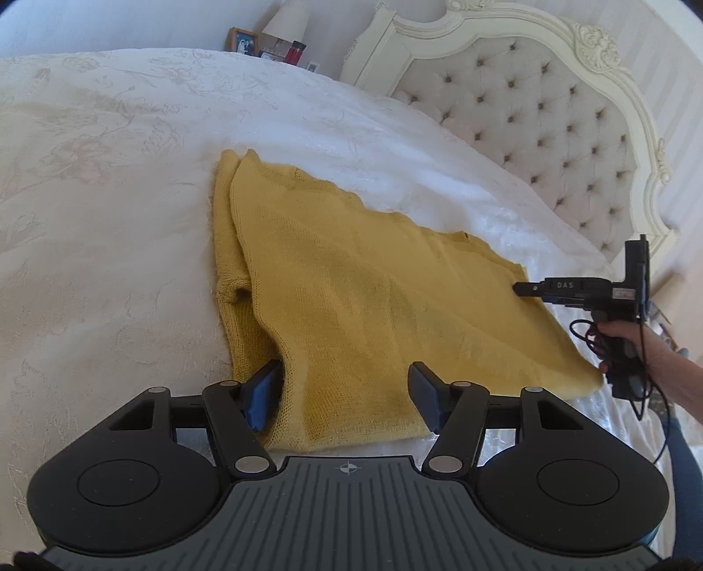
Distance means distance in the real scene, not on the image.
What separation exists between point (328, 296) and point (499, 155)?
4.475 ft

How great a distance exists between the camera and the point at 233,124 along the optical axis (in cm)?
30.6

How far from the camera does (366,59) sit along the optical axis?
121.6 centimetres

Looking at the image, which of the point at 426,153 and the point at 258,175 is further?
the point at 426,153

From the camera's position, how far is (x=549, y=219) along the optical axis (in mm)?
928

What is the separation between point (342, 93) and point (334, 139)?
476 mm

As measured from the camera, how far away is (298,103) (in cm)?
48.1

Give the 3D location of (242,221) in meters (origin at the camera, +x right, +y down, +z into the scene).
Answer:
(-0.066, -0.044, 0.195)

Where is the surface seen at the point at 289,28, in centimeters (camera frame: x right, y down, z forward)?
(-27.0, -122.5, 113.9)

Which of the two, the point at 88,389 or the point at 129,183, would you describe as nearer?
the point at 88,389

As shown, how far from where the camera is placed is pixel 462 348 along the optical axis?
19.5 centimetres

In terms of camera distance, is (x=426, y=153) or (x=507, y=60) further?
(x=507, y=60)

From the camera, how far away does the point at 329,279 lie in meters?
0.179

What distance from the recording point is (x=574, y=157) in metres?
1.070

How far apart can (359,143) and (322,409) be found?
440 millimetres

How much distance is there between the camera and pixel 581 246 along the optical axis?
0.894m

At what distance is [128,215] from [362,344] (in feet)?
0.513

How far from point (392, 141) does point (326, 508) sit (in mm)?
637

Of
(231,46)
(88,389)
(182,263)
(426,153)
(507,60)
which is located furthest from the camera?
(231,46)

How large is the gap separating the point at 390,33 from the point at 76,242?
5.085ft

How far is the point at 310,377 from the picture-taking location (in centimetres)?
13.5

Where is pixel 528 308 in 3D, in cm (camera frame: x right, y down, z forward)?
(21.6, 1.9, 34.6)

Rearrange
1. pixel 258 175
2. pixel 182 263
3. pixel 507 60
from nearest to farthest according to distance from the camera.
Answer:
1. pixel 182 263
2. pixel 258 175
3. pixel 507 60
